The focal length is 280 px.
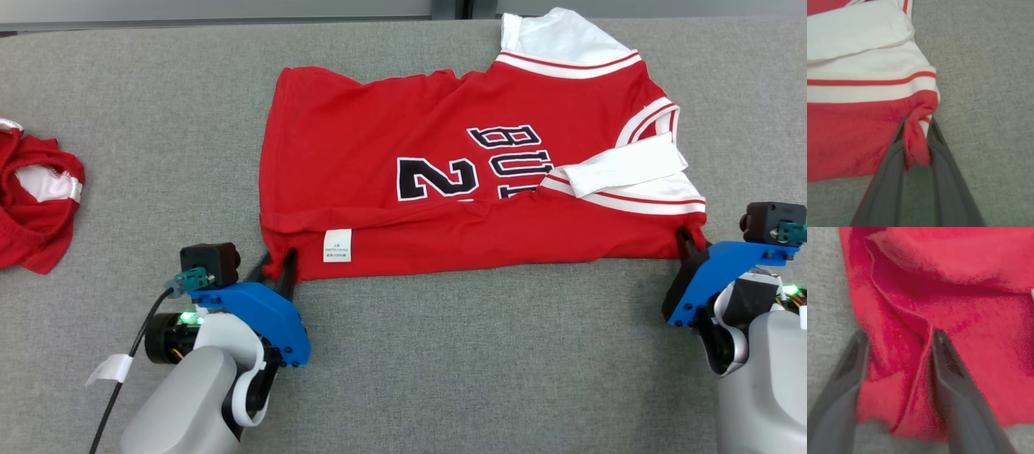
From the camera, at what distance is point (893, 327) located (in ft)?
0.332

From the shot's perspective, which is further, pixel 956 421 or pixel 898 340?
pixel 898 340

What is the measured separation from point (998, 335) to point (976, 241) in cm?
3.8

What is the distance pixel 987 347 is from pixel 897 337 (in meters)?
0.034

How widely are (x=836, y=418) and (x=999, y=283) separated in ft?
0.248

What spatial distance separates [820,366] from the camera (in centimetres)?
8.7

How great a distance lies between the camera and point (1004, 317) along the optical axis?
0.363 feet

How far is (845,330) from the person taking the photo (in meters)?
0.094

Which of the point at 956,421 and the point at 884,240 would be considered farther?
the point at 884,240

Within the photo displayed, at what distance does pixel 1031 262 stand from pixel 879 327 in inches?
2.50

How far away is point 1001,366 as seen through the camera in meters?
0.106

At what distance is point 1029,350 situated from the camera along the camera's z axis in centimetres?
11.0

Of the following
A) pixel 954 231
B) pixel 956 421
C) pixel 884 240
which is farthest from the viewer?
pixel 954 231

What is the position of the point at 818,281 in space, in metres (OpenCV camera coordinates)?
(-0.036, -0.021, 0.096)

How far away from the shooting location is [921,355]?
9.7cm

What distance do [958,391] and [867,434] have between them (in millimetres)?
31

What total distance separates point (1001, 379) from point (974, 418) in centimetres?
3.7

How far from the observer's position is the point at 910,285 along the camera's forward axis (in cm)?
10.5

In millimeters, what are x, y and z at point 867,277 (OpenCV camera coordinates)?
(-20, -24, 102)

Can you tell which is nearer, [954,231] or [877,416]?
[877,416]

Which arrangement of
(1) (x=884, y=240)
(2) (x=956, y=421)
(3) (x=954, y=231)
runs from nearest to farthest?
(2) (x=956, y=421), (1) (x=884, y=240), (3) (x=954, y=231)

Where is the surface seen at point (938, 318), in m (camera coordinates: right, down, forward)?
(0.007, -0.008, 0.106)

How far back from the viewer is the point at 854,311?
0.318 feet
